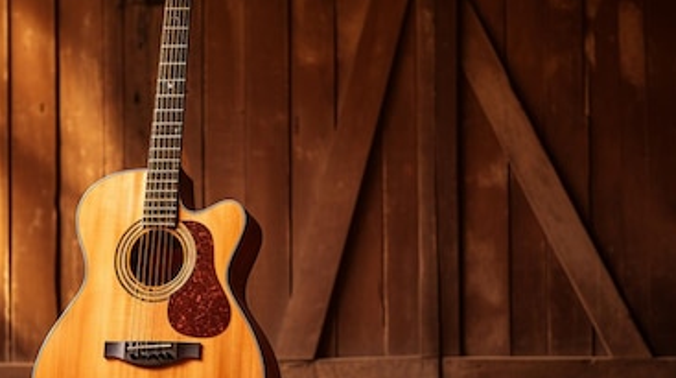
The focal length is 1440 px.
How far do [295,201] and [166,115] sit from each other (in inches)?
34.4

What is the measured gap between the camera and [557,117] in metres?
4.57

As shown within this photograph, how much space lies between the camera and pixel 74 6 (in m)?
4.59

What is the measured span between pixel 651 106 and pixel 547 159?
36 cm

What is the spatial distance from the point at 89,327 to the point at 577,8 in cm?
193

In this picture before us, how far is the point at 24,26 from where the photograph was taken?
15.0ft

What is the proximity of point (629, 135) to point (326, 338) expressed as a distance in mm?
1135

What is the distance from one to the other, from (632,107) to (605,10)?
0.32 meters

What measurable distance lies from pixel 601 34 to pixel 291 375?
144cm

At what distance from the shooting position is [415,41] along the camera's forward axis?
15.0 feet

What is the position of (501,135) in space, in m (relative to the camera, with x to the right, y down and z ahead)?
(0.51, -0.17, 4.56)

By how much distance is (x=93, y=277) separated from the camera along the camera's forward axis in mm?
3653

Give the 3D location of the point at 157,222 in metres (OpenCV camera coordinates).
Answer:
(-0.46, 0.08, 3.64)

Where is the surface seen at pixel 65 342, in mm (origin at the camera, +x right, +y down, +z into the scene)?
(-687, 386, 3593)

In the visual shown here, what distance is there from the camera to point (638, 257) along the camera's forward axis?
454 centimetres

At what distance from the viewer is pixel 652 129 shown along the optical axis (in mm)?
4550

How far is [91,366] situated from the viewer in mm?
3563

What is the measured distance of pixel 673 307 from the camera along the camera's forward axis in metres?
4.52
